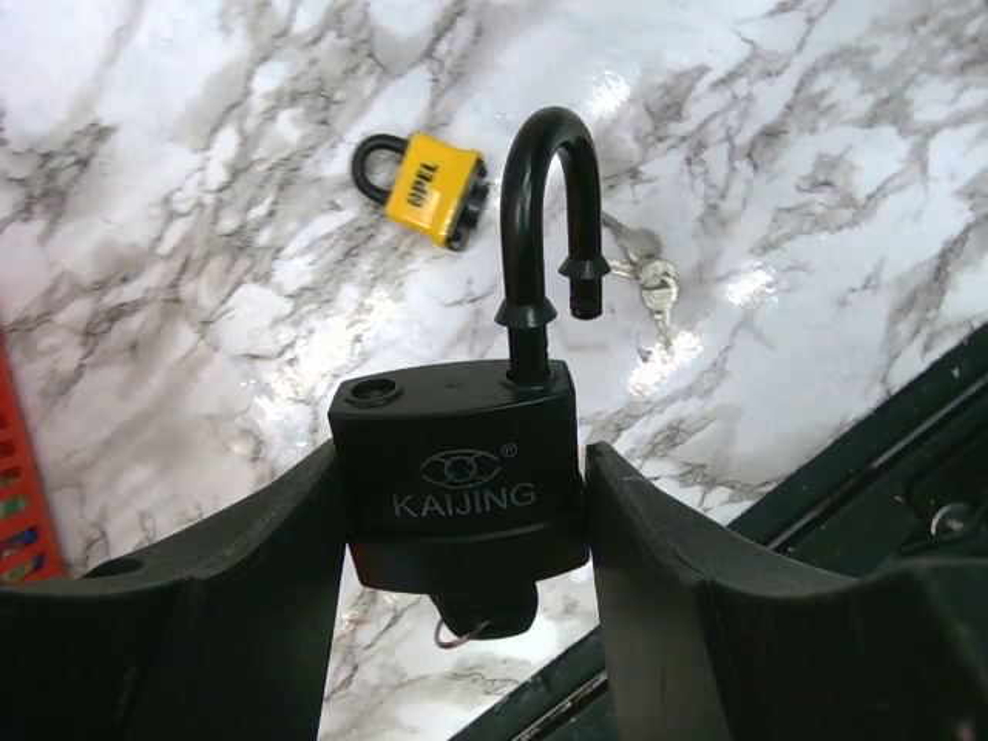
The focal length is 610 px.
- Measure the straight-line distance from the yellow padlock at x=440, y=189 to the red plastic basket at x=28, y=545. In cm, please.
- Around 27.7 cm.
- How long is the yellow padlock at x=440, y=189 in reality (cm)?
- That's around 7.0 cm.
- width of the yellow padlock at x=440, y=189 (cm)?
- Looks like 4.3 cm.
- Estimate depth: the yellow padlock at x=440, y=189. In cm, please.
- The yellow padlock at x=440, y=189 sits about 28.9 cm away.
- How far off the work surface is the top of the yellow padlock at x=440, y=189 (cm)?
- Its top is 3.2 cm up.
